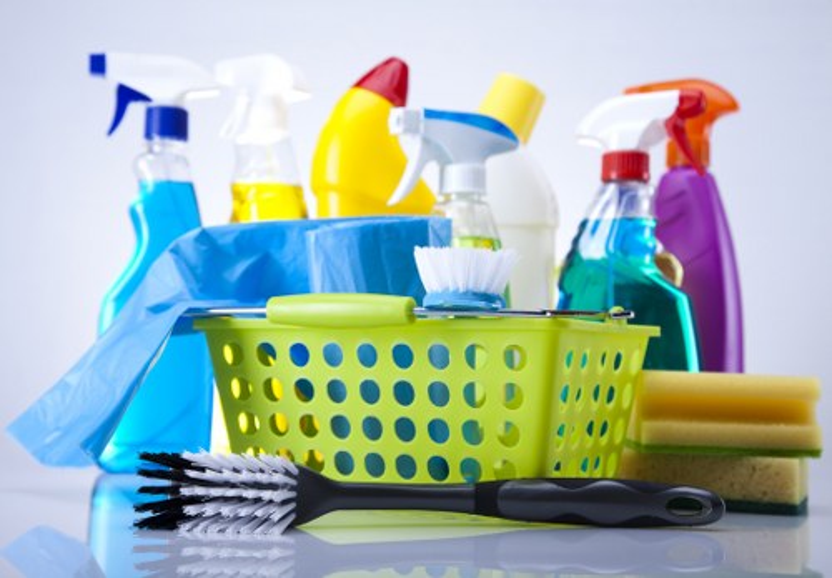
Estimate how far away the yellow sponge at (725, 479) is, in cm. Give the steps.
Edge pixels: (620, 475), (808, 486)
True span ≈ 11.8 cm
Span in pixels = √((808 - 620)² + (486 - 475)²) = 188 px
Focal length ≈ 2020 px
Depth = focal length × true span / span in pixels = 2020 × 11.8 / 188 = 126.8 cm
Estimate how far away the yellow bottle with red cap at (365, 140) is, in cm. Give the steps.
Edge pixels: (390, 57), (390, 214)
True span ≈ 11.3 cm
Span in pixels = 214 - 57 = 157 px
Depth = focal length × true span / span in pixels = 2020 × 11.3 / 157 = 145.4 cm
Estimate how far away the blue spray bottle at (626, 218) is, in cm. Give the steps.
Edge pixels: (647, 93), (645, 369)
True span ≈ 19.6 cm
Span in pixels = √((647 - 645)² + (369 - 93)²) = 276 px
Depth = focal length × true span / span in pixels = 2020 × 19.6 / 276 = 143.4 cm
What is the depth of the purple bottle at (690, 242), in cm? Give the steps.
Edge pixels: (675, 79), (742, 372)
True span ≈ 23.1 cm
Span in pixels = √((742 - 675)² + (372 - 79)²) = 301 px
Depth = focal length × true span / span in pixels = 2020 × 23.1 / 301 = 155.0 cm
